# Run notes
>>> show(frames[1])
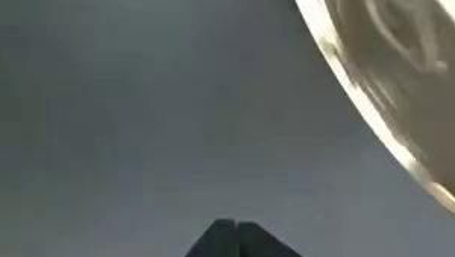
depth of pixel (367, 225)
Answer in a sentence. By my estimate, pixel (367, 225) is 16.6 centimetres from the camera.
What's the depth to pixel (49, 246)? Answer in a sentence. The depth of pixel (49, 246) is 16.9 centimetres.
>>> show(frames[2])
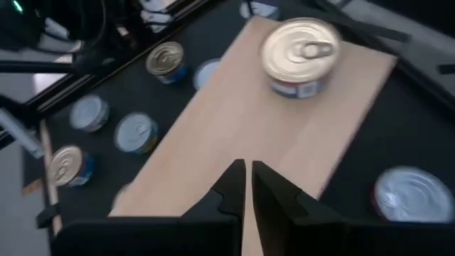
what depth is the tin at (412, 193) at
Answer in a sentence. From the viewpoint of this photo, the tin at (412, 193) is 30.5 centimetres away.
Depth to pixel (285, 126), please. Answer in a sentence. From where the picture was taken, pixel (285, 126) is about 26.5 centimetres away.
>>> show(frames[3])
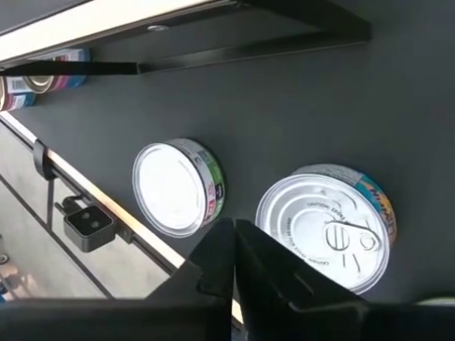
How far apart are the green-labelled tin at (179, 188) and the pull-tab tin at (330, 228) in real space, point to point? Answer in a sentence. Measured in 3D, the distance from the green-labelled tin at (179, 188) to the pull-tab tin at (330, 228) is 12.5 centimetres.
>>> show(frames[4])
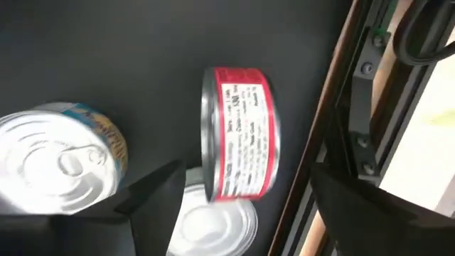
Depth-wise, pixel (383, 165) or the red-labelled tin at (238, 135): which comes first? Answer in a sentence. Between pixel (383, 165) and the red-labelled tin at (238, 135), the lens is nearest to the red-labelled tin at (238, 135).
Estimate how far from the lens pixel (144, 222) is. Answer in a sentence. The depth of pixel (144, 222) is 6.4 centimetres.
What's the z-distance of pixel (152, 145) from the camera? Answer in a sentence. The range from the camera to pixel (152, 145) is 18.8 centimetres.
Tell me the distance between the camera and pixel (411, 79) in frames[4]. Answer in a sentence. Pixel (411, 79) in frames[4] sits 18.3 centimetres from the camera.
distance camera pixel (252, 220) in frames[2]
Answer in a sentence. From where the picture was taken, pixel (252, 220) in frames[2] is about 23.8 centimetres away.
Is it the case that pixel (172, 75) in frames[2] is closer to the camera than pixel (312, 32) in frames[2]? no
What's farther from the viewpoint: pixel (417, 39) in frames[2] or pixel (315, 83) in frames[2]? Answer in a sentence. Between pixel (417, 39) in frames[2] and pixel (315, 83) in frames[2], the one lying at greater depth is pixel (417, 39) in frames[2].
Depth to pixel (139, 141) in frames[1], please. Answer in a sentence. Pixel (139, 141) in frames[1] is at a depth of 15.9 centimetres.
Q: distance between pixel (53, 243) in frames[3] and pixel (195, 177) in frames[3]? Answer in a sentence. The segment joining pixel (53, 243) in frames[3] and pixel (195, 177) in frames[3] has a length of 262.0 centimetres.
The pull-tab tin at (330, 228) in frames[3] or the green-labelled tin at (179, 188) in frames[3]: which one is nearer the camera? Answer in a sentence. Looking at the pull-tab tin at (330, 228) in frames[3] and the green-labelled tin at (179, 188) in frames[3], what sits nearer the lens is the pull-tab tin.
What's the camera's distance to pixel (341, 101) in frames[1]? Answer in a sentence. The photo places pixel (341, 101) in frames[1] at a depth of 15.5 centimetres.
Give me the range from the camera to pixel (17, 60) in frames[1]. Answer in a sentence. Looking through the camera, pixel (17, 60) in frames[1] is about 15.2 centimetres away.
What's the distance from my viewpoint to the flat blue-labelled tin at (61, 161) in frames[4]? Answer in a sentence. By my estimate, the flat blue-labelled tin at (61, 161) in frames[4] is 15.4 centimetres from the camera.
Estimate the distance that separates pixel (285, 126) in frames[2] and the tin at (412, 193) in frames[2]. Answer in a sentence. The straight-line distance between pixel (285, 126) in frames[2] and the tin at (412, 193) in frames[2] is 20.7 centimetres.
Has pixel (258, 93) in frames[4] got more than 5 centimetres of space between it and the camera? yes
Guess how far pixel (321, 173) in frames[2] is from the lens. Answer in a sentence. From where the picture was taken, pixel (321, 173) in frames[2] is about 23.6 centimetres away.
